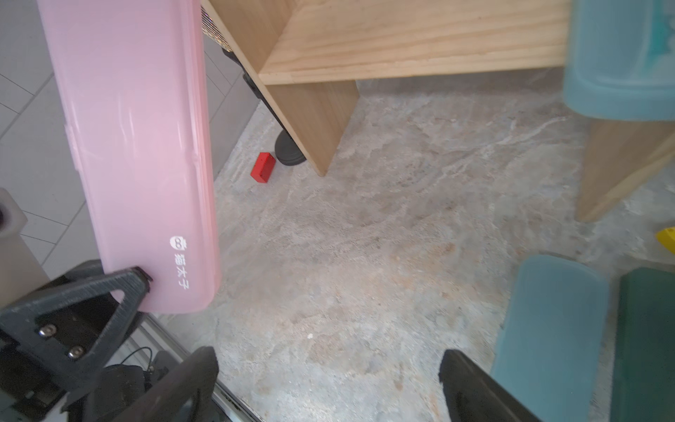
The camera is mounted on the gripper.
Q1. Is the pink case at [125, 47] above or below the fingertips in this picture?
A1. Above

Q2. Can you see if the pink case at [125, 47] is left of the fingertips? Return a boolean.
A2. True

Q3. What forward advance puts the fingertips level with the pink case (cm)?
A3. 9.8 cm

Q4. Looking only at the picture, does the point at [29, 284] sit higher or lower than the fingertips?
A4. Higher

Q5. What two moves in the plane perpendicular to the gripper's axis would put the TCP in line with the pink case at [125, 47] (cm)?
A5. 11.6 cm left and 11.1 cm up

